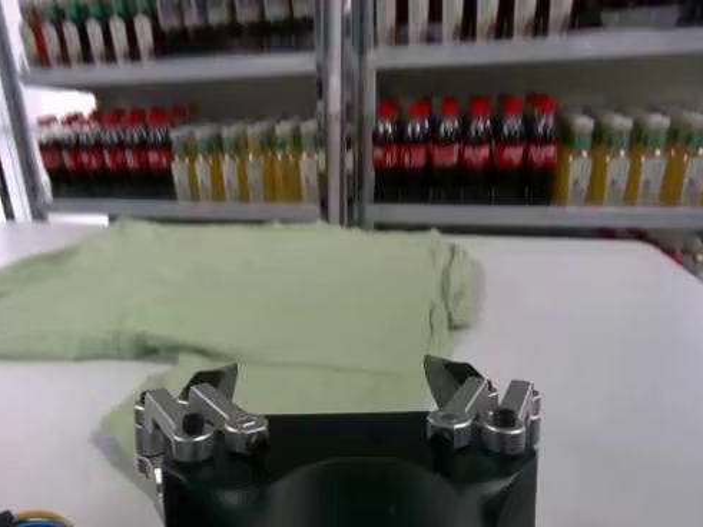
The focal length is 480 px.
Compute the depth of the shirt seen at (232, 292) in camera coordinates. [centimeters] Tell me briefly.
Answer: The shirt seen at (232, 292) lies at roughly 51.7 cm from the camera.
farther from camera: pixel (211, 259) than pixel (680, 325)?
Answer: yes
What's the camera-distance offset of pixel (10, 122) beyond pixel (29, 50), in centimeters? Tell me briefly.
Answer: In this image, pixel (10, 122) is behind pixel (29, 50) by roughly 73.2 cm.
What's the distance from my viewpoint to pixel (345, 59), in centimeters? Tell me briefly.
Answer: The distance between the lens and pixel (345, 59) is 103.5 cm.
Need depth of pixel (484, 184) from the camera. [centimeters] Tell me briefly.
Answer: Pixel (484, 184) lies at roughly 113.9 cm from the camera.
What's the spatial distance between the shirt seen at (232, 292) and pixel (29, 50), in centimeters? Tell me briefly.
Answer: The 3D distance between the shirt seen at (232, 292) and pixel (29, 50) comes to 124.1 cm.
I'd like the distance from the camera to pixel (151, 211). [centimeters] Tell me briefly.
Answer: The range from the camera to pixel (151, 211) is 129.4 cm.
